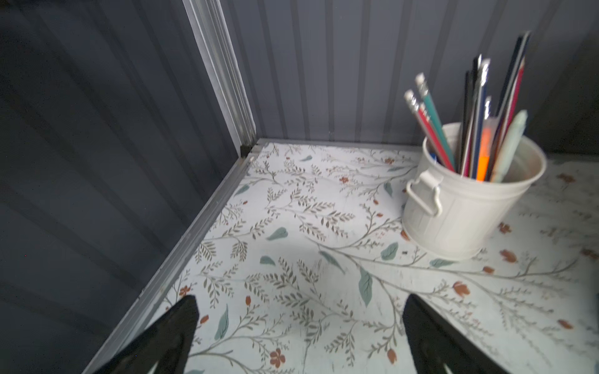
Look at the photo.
> Can you measure the spot at (202,236) to the spot at (369,210) (centimetres)? Just the number.
25.2
> What distance separates the spot at (506,331) from the camera (centimetres)? Just the number.
19.4
> Estimate how far from the lens the spot at (385,156) is. I need it in centimetres. Just the number.
38.4
> The spot at (133,289) and the spot at (396,136): which is further from the camera?
spot at (396,136)
> Which is farther away in this picture, the spot at (449,324) or the spot at (369,210)?
spot at (369,210)
> From this vantage point, how far off is the spot at (202,236) (centimetres)? Just the number.
31.7
